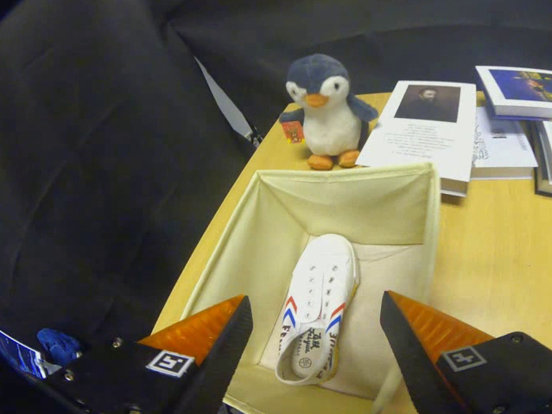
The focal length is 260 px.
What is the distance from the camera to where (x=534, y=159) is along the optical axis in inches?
9.22

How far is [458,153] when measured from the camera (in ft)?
0.925

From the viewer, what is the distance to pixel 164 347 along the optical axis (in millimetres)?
90

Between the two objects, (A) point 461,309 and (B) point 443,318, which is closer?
(B) point 443,318

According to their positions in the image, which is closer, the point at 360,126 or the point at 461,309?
the point at 461,309

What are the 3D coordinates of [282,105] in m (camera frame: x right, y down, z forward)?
(0.013, -0.413, 0.863)

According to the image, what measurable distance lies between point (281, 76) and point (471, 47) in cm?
58.3

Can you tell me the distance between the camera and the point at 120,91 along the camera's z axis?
2.007ft

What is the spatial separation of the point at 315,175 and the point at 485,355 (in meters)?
0.224

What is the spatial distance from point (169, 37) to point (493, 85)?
0.954 meters

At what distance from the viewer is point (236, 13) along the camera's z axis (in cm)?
56.7

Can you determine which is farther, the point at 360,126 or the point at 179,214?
the point at 179,214

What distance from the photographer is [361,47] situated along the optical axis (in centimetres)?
53.5

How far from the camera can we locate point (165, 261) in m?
0.843

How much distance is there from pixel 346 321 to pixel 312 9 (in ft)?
2.572

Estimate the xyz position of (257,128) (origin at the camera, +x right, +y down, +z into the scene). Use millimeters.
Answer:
(-83, -371, 1037)

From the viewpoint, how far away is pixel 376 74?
0.587 m
